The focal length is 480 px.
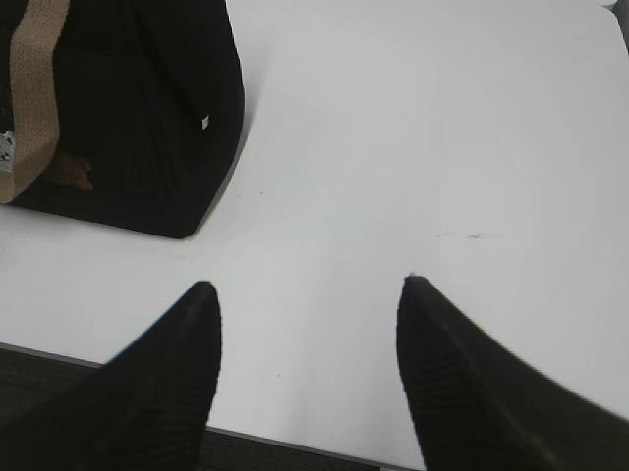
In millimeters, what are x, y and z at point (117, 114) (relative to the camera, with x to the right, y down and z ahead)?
(-121, -63, 296)

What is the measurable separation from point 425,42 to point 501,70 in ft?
0.290

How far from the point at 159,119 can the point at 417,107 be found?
0.274m

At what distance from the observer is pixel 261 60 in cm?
51.1

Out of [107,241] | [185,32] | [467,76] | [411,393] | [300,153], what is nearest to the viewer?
[411,393]

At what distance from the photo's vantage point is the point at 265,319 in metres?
0.352

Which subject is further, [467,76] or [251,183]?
[467,76]

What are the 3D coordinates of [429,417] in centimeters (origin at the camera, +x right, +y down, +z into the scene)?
(2.3, 4.0, 9.8)

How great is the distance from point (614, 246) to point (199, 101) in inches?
14.01

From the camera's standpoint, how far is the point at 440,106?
48.8cm

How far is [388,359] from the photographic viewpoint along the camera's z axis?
34.1cm

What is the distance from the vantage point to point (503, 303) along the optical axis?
0.371 meters

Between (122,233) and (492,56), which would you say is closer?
(122,233)

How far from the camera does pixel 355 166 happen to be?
1.436 ft

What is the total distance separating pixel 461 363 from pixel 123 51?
260mm

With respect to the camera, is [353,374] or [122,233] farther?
[122,233]

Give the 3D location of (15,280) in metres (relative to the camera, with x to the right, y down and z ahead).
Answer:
(-0.222, 0.046, 0.359)

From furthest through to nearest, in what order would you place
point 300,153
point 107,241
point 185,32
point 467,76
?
point 467,76
point 300,153
point 107,241
point 185,32

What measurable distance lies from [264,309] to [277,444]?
0.091m

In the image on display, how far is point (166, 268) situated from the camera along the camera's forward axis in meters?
0.371

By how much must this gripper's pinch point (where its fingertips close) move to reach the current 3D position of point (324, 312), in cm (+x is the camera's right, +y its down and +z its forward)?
(0.7, 4.5, 23.7)

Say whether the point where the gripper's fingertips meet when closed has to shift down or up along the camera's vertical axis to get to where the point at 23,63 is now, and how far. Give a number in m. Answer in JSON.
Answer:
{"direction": "up", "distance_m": 0.112}

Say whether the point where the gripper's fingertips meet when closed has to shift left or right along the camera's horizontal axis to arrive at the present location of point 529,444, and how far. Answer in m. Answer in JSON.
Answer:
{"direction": "right", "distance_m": 0.027}

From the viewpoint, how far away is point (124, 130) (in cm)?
30.4

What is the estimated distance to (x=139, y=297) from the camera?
35.7 cm

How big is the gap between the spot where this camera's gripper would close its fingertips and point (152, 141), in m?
0.228

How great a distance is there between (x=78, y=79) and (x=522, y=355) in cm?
34.3
